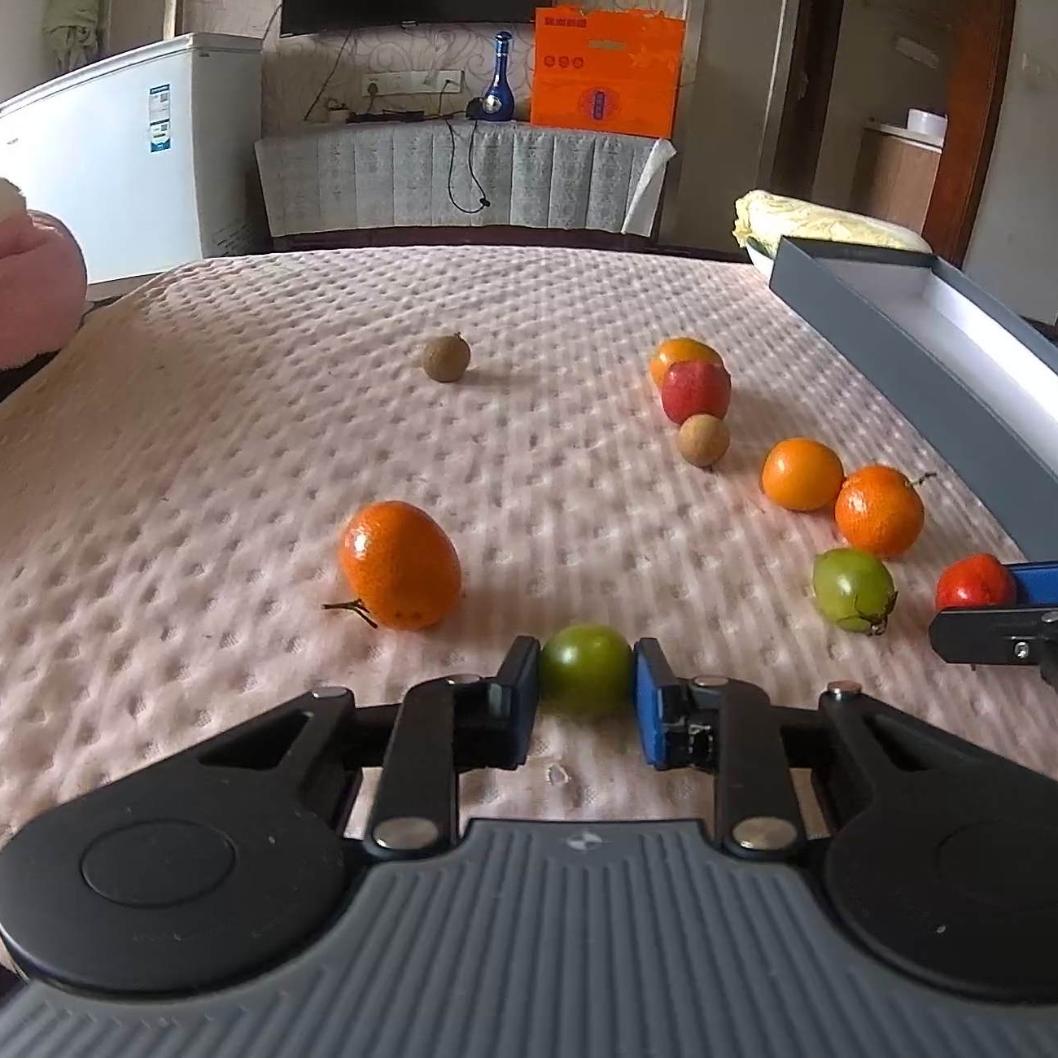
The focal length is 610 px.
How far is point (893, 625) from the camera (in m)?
0.20
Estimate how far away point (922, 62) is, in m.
2.47
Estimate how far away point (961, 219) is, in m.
2.06
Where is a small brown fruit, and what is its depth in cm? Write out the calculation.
Position in the image: (703, 435)
Edges: (684, 457), (721, 420)
Span in pixels = √((721 - 684)² + (457 - 420)²) = 52 px
True span ≈ 2.4 cm
Depth = focal length × true span / span in pixels = 610 × 2.4 / 52 = 28.2 cm
